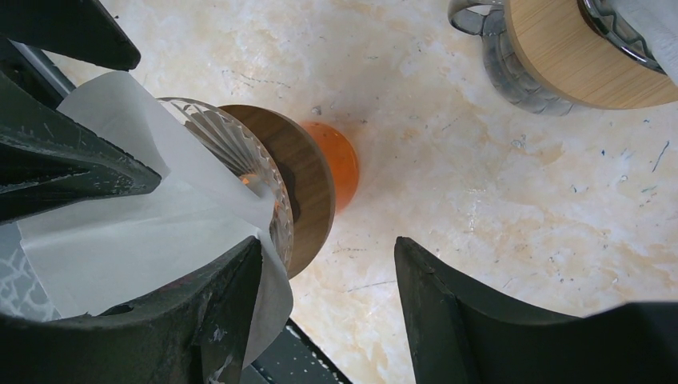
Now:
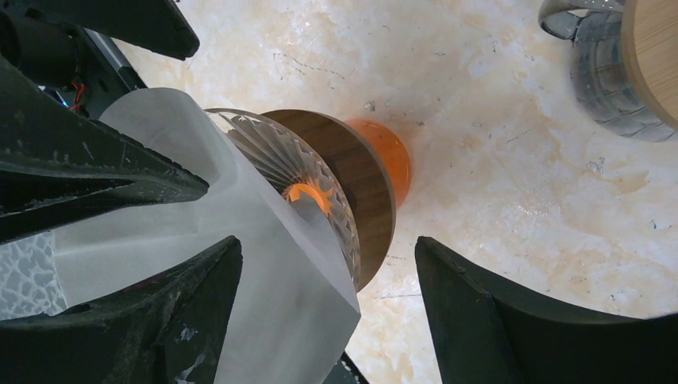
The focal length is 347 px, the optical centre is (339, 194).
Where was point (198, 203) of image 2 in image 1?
[151, 193]
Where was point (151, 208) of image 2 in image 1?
[107, 202]
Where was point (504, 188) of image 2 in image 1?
[445, 172]
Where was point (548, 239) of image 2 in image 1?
[489, 214]
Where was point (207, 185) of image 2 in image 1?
[159, 177]
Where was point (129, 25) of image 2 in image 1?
[74, 40]
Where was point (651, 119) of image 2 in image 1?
[550, 94]
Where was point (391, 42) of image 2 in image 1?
[328, 51]
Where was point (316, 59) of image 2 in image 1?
[262, 72]
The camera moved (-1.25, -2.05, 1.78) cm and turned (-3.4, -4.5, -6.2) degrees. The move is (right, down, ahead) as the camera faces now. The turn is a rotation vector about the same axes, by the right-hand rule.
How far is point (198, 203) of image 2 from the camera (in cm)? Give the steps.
Match in image 1: (151, 193)
Lens distortion: small
Corrected for the turn = (151, 193) rotated by (3.4, 4.5, 6.2) degrees = (186, 155)
Shift in y = 155 - 203 = -48 px
Pixels from centre = 155 - 194 = -39 px
Depth = (focal length × move down - pixels from centre × move ahead) / shift = (347 × (-2.05) - (-39) × 1.78) / (-48) = (-711.35 - (-69.42)) / (-48) = -641.93 / (-48) = 13.4 cm
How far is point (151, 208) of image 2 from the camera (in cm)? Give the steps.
Match in image 1: (107, 202)
Lens distortion: small
Corrected for the turn = (107, 202) rotated by (3.4, 4.5, 6.2) degrees = (146, 159)
Shift in y = 159 - 208 = -49 px
Pixels from centre = 159 - 194 = -35 px
Depth = (focal length × move down - pixels from centre × move ahead) / shift = (347 × (-2.05) - (-35) × 1.78) / (-49) = (-711.35 - (-62.3)) / (-49) = -649.05 / (-49) = 13.2 cm
